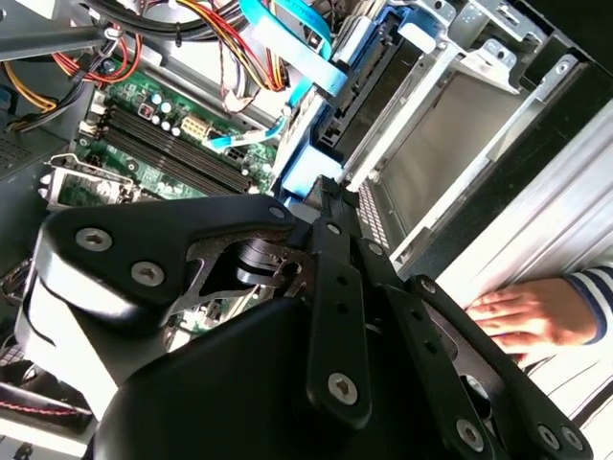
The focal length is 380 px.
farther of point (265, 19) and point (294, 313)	point (265, 19)
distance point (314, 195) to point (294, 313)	73 mm
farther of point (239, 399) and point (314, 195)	point (314, 195)
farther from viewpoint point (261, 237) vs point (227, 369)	point (261, 237)
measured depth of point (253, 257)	110 mm
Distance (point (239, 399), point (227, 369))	6 mm
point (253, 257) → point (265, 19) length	80 mm
